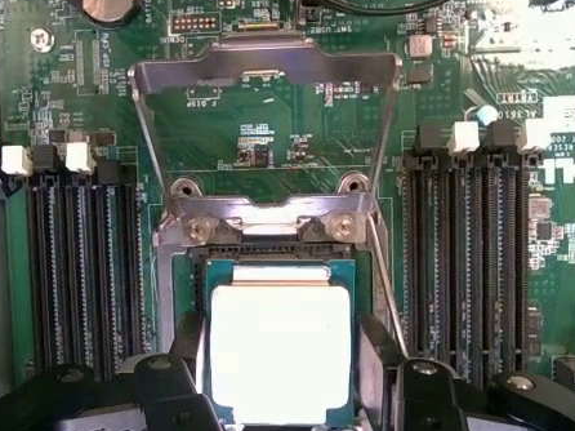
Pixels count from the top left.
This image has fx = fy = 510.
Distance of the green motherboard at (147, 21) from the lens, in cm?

16.3cm

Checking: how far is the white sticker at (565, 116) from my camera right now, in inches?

6.7in

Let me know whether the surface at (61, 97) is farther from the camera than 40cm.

No

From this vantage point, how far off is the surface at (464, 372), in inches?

6.8in

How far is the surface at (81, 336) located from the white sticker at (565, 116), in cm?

17.6cm

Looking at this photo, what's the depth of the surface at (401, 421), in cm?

8.9cm

